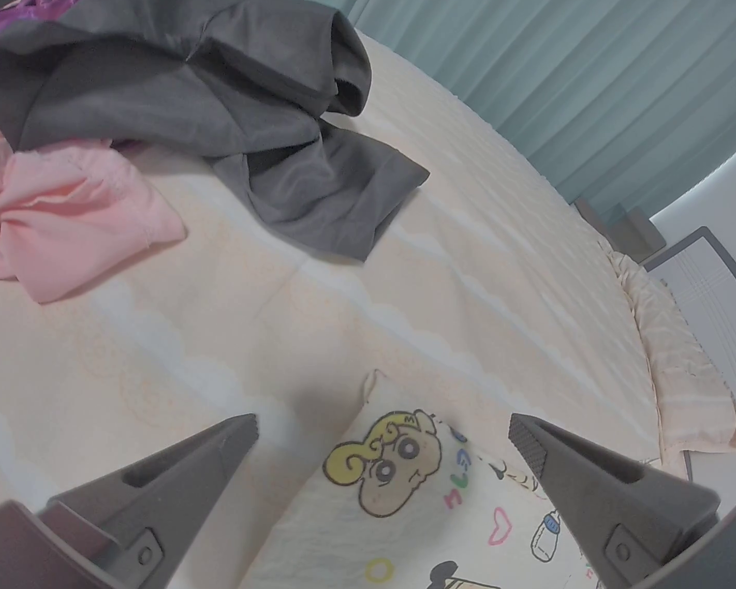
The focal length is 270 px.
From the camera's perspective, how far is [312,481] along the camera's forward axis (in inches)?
3.50

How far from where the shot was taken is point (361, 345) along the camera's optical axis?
132 mm

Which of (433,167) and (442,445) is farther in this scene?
(433,167)

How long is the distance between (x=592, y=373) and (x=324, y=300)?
1.078 ft

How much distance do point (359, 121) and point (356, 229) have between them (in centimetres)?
19.3

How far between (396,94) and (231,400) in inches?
19.81

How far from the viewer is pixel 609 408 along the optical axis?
24.1 cm

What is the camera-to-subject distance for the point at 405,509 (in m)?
0.09

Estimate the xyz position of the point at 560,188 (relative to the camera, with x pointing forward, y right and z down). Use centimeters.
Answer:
(108.9, 95.2, -52.7)

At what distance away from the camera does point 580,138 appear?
88.5 cm

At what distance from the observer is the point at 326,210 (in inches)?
5.52

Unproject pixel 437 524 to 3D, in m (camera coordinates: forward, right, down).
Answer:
(0.099, 0.031, 0.107)

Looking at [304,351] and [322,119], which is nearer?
[304,351]

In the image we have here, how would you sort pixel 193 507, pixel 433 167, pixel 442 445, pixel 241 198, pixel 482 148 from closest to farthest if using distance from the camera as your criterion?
pixel 193 507
pixel 442 445
pixel 241 198
pixel 433 167
pixel 482 148

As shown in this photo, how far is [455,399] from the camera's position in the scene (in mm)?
142

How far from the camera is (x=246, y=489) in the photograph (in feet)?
0.26

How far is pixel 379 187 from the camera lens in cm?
15.0

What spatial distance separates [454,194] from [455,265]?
112 millimetres

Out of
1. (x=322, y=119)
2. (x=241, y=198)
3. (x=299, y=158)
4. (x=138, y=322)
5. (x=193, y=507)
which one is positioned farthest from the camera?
(x=322, y=119)

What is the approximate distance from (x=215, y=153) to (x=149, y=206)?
0.05 m

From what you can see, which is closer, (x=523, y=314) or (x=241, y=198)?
(x=241, y=198)

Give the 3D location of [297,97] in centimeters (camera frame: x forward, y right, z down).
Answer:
(15.7, -5.0, -13.6)

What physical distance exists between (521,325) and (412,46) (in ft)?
4.16
